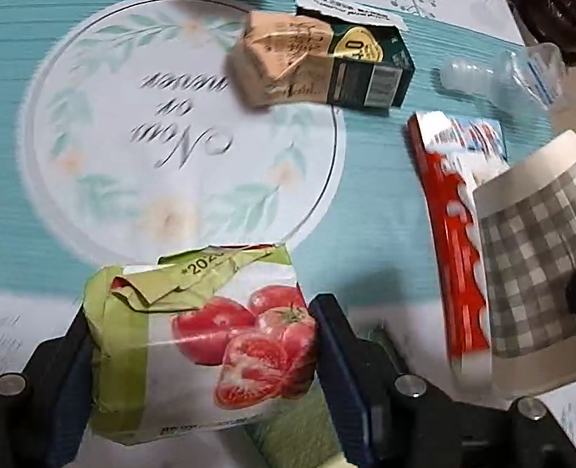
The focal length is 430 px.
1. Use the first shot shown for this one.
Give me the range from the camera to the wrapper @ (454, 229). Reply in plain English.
Somewhere near 25.8cm.
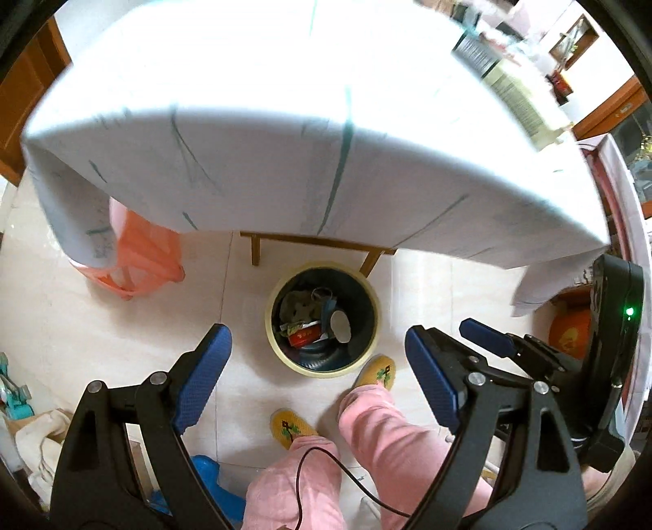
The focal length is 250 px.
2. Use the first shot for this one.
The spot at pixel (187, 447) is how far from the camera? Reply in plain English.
I'd say 20.5cm.
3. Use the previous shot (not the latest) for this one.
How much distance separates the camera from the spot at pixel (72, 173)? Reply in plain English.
The depth is 22.1cm.
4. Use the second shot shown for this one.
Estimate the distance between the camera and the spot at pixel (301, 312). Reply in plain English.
Looks like 68.9cm.
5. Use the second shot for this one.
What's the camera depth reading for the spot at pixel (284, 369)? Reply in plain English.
69.9cm.
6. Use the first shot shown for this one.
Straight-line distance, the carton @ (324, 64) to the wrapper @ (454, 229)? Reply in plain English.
They're about 12.9cm apart.
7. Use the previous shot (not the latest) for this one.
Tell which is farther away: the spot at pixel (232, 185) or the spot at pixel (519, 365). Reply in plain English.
The spot at pixel (232, 185) is the more distant one.
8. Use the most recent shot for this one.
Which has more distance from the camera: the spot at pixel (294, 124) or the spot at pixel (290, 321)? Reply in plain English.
That would be the spot at pixel (290, 321).
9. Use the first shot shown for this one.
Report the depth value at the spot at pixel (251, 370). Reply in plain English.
10.2cm, roughly.
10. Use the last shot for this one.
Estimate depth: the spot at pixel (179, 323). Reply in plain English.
67.2cm, roughly.
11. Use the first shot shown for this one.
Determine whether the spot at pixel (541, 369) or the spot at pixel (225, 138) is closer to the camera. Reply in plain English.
The spot at pixel (541, 369) sits closer.
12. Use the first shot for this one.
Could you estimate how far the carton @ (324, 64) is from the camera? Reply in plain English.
Depth: 24.4cm.
